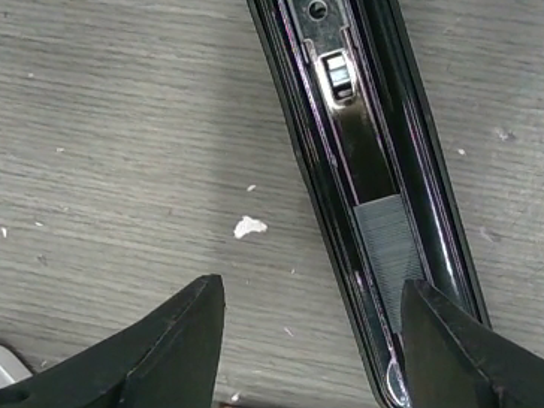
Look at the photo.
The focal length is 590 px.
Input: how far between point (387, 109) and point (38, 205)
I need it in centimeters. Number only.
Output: 12.0
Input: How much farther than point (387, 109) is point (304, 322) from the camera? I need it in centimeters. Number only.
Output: 5.1
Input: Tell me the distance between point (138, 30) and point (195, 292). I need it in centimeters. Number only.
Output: 8.3
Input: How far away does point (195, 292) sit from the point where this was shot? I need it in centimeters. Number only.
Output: 13.3
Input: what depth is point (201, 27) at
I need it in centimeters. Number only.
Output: 16.9
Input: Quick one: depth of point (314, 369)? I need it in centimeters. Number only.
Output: 19.4
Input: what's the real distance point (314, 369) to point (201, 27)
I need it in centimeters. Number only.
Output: 11.3
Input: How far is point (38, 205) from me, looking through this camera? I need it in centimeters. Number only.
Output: 19.6
